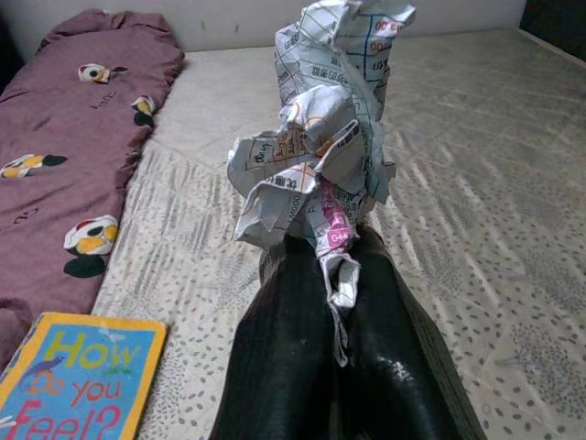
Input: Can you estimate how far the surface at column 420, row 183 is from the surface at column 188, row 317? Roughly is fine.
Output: Approx. 466 mm
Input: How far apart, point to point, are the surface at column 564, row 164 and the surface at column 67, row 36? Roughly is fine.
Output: Approx. 1428 mm
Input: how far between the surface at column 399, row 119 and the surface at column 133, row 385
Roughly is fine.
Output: Approx. 757 mm
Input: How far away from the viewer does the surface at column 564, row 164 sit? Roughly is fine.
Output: Approx. 718 mm
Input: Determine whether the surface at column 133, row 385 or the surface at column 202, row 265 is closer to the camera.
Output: The surface at column 133, row 385
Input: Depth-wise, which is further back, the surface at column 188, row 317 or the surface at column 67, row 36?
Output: The surface at column 67, row 36
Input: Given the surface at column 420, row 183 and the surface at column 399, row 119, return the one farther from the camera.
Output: The surface at column 399, row 119
